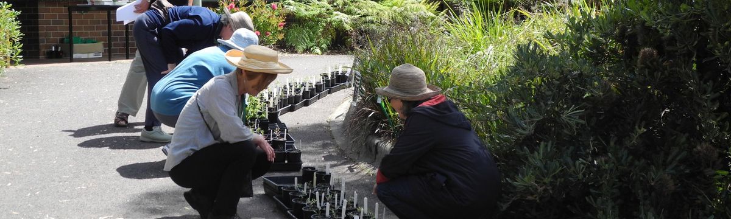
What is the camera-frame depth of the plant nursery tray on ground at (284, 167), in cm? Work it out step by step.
Opposite edges: (270, 167), (301, 167)
Actual span parallel to the image plane ≈ 26.0 cm
Apparent span = 301 − 270 = 31 px
Focal length ≈ 790 px
Depth = focal length × actual span ÷ apparent span = 790 × 26.0 ÷ 31 = 662.6 cm
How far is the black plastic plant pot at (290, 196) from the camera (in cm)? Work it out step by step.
Opposite edges: (290, 186), (290, 207)
Actual span parallel to the image plane ≈ 14.8 cm
Apparent span = 207 − 186 = 21 px
Depth = focal length × actual span ÷ apparent span = 790 × 14.8 ÷ 21 = 556.8 cm
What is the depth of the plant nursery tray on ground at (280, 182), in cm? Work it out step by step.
Opposite edges: (262, 185), (301, 184)
Actual span parallel to the image plane ≈ 28.8 cm
Apparent span = √((301 − 262)² + (185 − 184)²) = 39 px
Depth = focal length × actual span ÷ apparent span = 790 × 28.8 ÷ 39 = 583.4 cm
